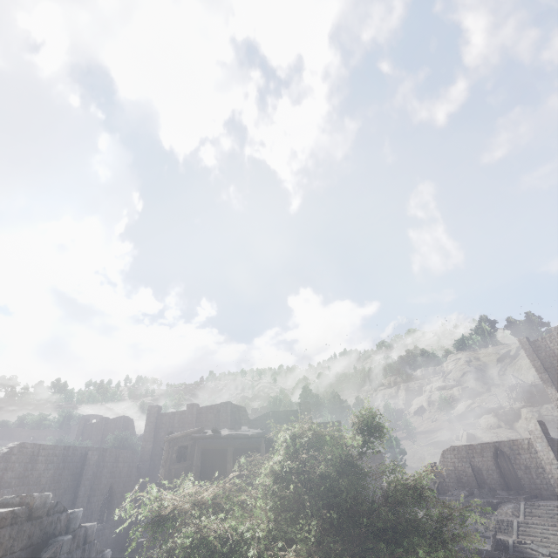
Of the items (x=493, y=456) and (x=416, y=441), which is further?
(x=416, y=441)

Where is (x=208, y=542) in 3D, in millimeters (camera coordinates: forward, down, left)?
(4496, 4250, 1131)

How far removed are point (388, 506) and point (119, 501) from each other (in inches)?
1259

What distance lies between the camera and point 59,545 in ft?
20.6

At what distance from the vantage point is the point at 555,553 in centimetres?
2056

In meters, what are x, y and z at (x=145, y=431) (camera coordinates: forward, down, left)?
(33.72, 18.39, 16.17)

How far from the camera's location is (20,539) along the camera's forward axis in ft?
18.4

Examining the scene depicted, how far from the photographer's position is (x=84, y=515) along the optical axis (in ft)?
75.5

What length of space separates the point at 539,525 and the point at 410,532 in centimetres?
2873

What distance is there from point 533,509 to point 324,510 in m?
31.9

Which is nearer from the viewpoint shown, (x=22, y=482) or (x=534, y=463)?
(x=22, y=482)

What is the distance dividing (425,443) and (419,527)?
84908 mm

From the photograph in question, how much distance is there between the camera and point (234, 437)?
20016mm

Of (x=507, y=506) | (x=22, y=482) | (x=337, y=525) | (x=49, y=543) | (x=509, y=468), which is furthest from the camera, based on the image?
(x=509, y=468)

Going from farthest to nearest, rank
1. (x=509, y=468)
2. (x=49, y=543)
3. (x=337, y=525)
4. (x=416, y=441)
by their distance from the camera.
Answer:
(x=416, y=441)
(x=509, y=468)
(x=49, y=543)
(x=337, y=525)

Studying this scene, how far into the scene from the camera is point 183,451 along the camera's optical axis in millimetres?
24500

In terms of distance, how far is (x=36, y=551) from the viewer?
6.09 meters

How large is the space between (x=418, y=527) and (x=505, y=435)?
75489 mm

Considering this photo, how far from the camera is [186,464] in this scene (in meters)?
19.0

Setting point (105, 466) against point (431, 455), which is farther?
point (431, 455)

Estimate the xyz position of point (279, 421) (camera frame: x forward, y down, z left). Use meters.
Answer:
(42.12, 21.52, -0.07)

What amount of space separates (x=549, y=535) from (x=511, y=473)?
8827 millimetres

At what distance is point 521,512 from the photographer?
24.6 m
